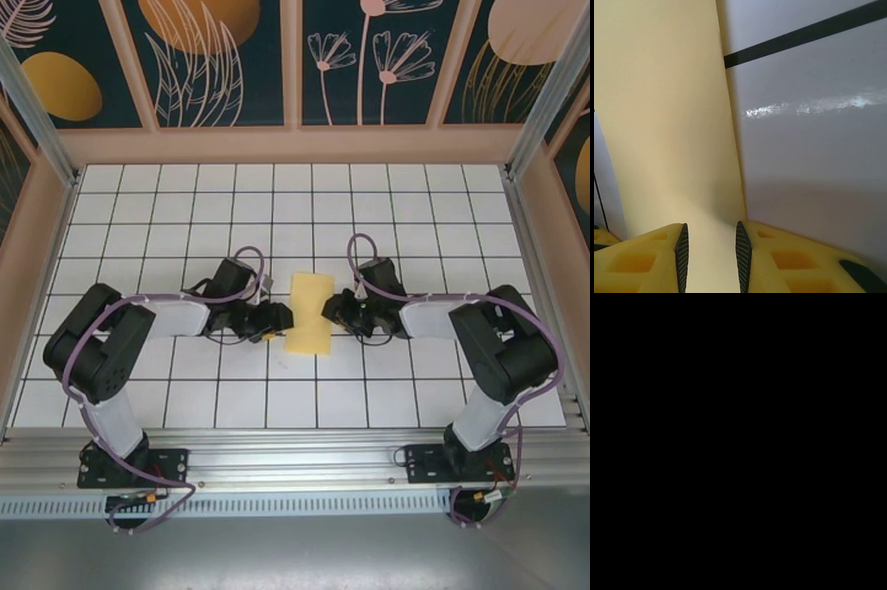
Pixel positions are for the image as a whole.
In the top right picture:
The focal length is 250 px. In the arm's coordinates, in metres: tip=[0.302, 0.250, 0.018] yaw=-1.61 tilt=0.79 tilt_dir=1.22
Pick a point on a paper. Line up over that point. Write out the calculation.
Paper: at (657, 100)
Going straight down, the gripper lands at: (727, 226)
Error right in the image: about -0.039 m
Error up in the image: about 0.048 m
Image right, in the arm's axes = (cos(yaw), sin(yaw)) = (cos(-1.61), sin(-1.61)) = (-0.039, -0.999)
Image up, in the arm's axes = (-sin(yaw), cos(yaw)) = (0.999, -0.039)
Move = error right * image right + error up * image up = -0.039 * (-0.039, -0.999) + 0.048 * (0.999, -0.039) = (0.049, 0.037) m
Goal = tip + move = (0.302, 0.250) + (0.049, 0.037) = (0.351, 0.287) m
Distance to move = sqrt(0.049^2 + 0.037^2) = 0.061 m
Lined up to begin with (within 0.02 m)? 0.061 >= 0.02, so no
